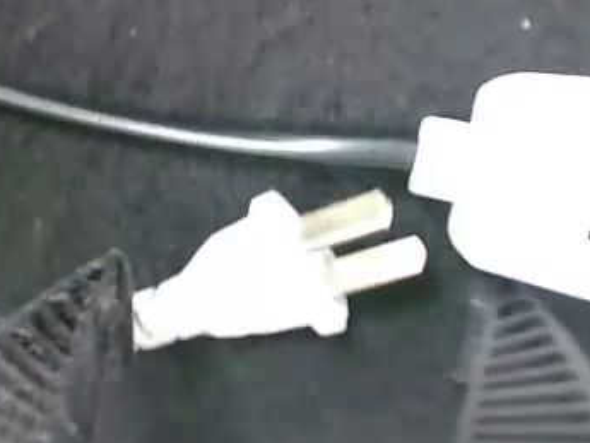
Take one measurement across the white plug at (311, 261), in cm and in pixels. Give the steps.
Actual size ≈ 3.9 cm
Endpoints: (180, 272), (425, 253)
Apparent size = √((425 - 180)² + (272 - 253)²) = 246 px
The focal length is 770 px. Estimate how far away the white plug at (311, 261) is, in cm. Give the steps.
Depth = focal length · actual size / apparent size = 770 · 3.9 / 246 = 12.2 cm
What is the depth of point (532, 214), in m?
0.110
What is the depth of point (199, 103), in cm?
12.7
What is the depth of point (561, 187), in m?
0.108
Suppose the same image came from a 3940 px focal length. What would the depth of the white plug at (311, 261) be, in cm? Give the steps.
Depth = focal length · actual size / apparent size = 3940 · 3.9 / 246 = 62.5 cm
